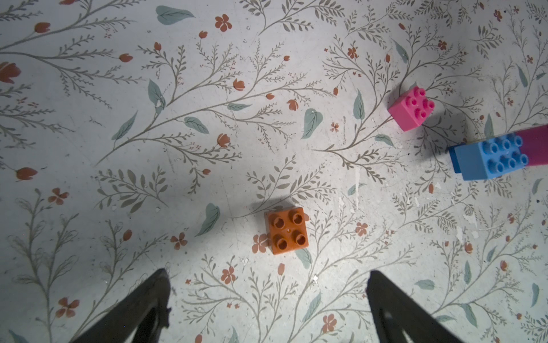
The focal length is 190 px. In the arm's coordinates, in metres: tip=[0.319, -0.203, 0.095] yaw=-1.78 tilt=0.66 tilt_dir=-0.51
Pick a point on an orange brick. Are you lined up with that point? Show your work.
Orange brick: at (286, 230)
Where the gripper would land, going straight down: (254, 247)
Gap right in the image ≈ 0.025 m
Gap up in the image ≈ 0.014 m
Image right, in the arm's axes = (cos(yaw), sin(yaw)) = (cos(-1.78), sin(-1.78)) = (-0.208, -0.978)
Image up, in the arm's axes = (-sin(yaw), cos(yaw)) = (0.978, -0.208)
Move = gap right × image right + gap up × image up = 0.025 × (-0.208, -0.978) + 0.014 × (0.978, -0.208) = (0.008, -0.027) m
Goal = tip + move = (0.319, -0.203) + (0.008, -0.027) = (0.327, -0.230) m
Length of the move = √(0.008² + (-0.027)²) = 0.028 m
Lined up (within 0.02 m)? 0.028 ≥ 0.02, so no
